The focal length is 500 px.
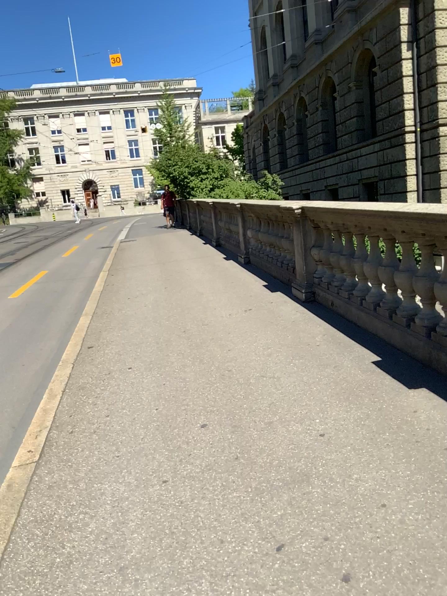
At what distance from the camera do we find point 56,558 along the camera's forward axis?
2020mm

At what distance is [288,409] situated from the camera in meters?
3.04

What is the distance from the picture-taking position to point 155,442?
2863 millimetres

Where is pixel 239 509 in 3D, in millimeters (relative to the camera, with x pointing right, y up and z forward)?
(68, -942, 2186)

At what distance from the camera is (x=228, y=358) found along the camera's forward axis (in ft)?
13.4

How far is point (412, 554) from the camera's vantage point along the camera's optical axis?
1.80 m

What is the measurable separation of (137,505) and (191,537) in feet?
1.23

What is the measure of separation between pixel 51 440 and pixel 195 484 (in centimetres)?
110

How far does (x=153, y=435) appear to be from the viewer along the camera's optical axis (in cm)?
295

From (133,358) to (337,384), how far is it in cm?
188

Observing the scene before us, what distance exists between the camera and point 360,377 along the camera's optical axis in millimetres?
3338

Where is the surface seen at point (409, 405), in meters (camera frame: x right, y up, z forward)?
(1.06, -0.62, 2.84)

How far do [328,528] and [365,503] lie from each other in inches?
8.7

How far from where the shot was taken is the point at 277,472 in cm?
242

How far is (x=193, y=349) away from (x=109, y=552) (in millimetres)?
2456

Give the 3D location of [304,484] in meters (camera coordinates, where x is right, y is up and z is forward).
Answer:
(0.37, -0.87, 2.30)

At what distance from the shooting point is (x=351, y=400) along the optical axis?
302 cm
